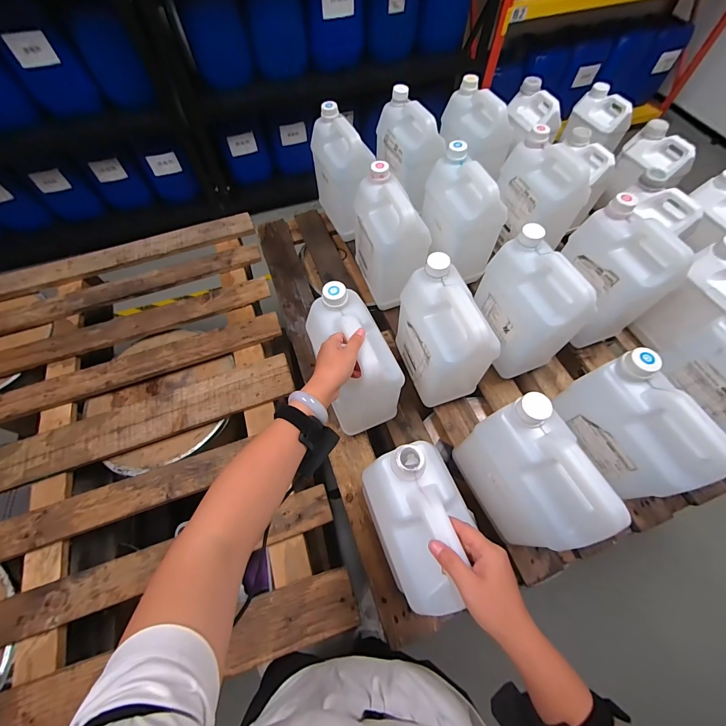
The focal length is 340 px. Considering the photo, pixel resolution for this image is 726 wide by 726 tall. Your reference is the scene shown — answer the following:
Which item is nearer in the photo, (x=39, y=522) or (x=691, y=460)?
(x=691, y=460)

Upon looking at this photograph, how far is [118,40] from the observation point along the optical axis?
131.3 centimetres

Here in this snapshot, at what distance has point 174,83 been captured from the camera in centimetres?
159.5

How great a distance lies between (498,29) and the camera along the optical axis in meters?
1.657

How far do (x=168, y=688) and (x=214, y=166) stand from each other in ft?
7.211

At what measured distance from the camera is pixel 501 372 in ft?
2.539

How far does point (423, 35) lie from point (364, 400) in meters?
2.082

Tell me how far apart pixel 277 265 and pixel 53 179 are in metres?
1.704

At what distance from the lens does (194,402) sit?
79.9 centimetres

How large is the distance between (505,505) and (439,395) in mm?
239

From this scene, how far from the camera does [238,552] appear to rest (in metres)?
0.316

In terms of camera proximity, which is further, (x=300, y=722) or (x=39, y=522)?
(x=39, y=522)

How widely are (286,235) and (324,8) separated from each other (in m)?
1.245

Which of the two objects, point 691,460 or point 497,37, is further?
point 497,37

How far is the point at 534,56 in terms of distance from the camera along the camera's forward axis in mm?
1960

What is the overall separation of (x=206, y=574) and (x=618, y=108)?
1.414 m

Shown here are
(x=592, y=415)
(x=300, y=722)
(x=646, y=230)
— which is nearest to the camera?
(x=300, y=722)

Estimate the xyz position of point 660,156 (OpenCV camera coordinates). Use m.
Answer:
(0.770, -0.535, 0.880)

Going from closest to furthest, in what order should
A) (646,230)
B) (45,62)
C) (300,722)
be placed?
1. (300,722)
2. (646,230)
3. (45,62)

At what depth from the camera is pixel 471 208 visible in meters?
0.717

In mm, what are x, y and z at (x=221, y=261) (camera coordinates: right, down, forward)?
(-432, -307, 998)

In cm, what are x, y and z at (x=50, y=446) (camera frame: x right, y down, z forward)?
(-73.5, 19.5, 77.1)

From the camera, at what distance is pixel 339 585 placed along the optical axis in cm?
63.0
